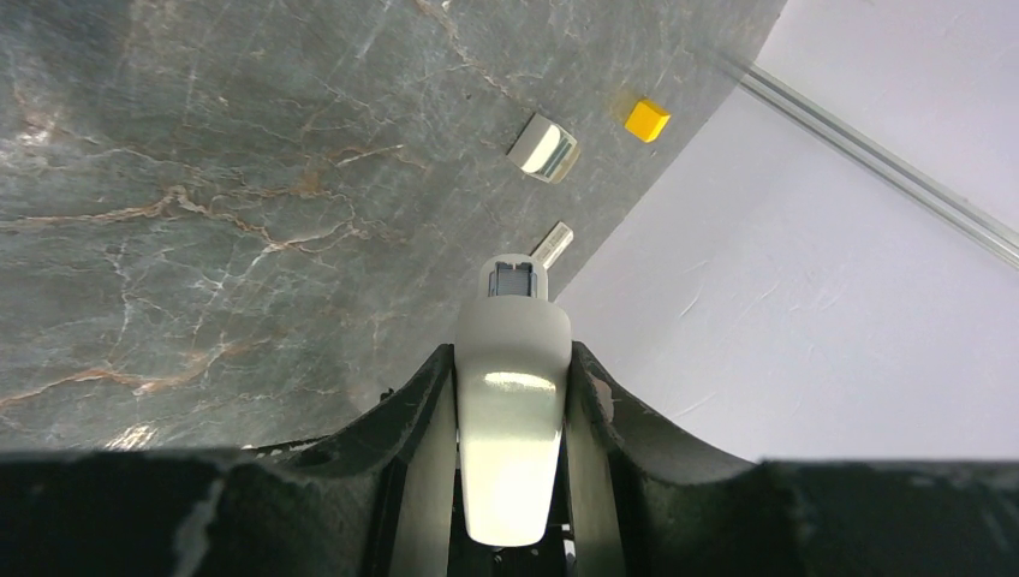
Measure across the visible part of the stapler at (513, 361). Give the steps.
True size ≈ 10.0 cm
Endpoints: (513, 255), (513, 546)
Apparent size = 546 − 255 = 291 px
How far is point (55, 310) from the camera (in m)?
0.13
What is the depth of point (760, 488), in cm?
3.8
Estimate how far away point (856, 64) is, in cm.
71.0
